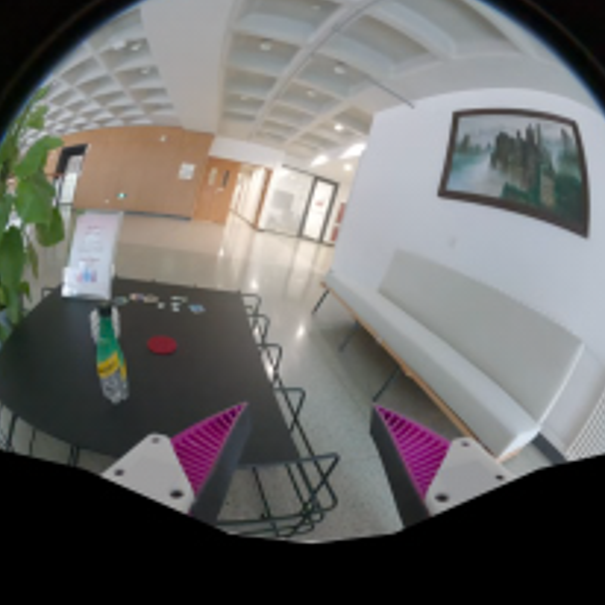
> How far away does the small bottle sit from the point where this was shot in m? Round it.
Its depth is about 0.4 m.
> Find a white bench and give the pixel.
x=468, y=336
